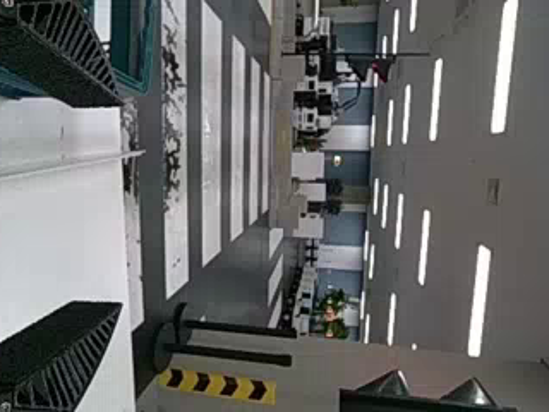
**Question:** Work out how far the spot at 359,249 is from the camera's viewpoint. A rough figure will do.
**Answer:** 47 feet.

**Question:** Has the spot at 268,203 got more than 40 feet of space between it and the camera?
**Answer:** nope

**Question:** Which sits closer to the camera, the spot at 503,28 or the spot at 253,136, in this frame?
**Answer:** Going with the spot at 503,28.

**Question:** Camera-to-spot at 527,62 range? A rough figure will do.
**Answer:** Around 11 feet.

